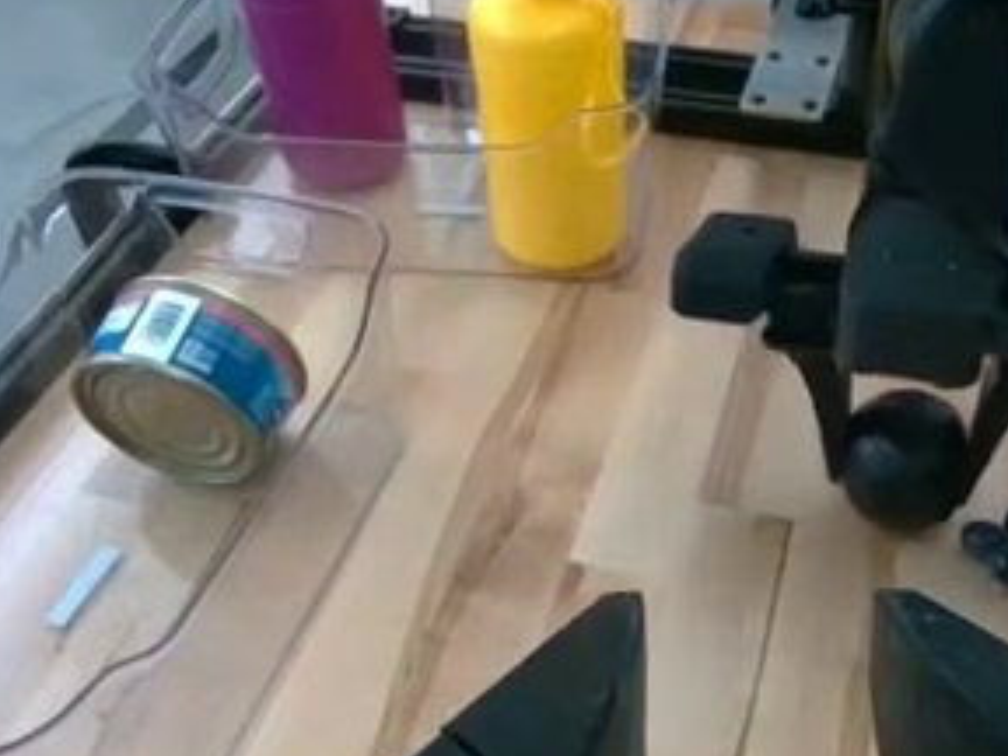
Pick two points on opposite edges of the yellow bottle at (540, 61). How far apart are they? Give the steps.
Actual size ≈ 6.8 cm
Edges: (474, 65), (621, 57)
Size in the image = sqrt((621 - 474)^2 + (65 - 57)^2) = 147 px
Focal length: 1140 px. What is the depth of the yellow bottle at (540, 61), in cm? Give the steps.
Depth = focal length * actual size / size in the image = 1140 * 6.8 / 147 = 52.7 cm
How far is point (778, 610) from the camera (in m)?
0.450
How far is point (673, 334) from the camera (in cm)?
56.4
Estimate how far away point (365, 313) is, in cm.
56.3
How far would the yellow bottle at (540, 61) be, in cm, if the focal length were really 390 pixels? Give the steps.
Depth = focal length * actual size / size in the image = 390 * 6.8 / 147 = 18.0 cm
